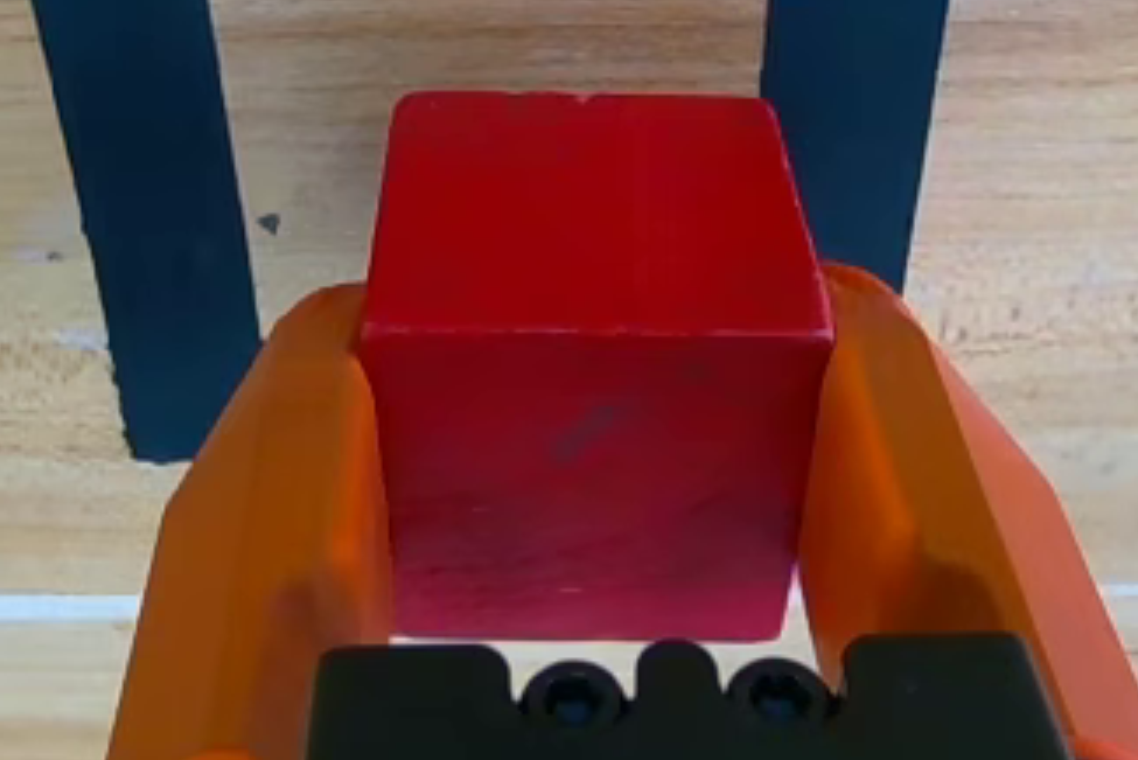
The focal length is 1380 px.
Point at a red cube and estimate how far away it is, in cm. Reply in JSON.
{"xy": [597, 334], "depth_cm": 11.4}
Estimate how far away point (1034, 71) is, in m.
0.16
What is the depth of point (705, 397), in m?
0.12
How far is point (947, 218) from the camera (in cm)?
16.6
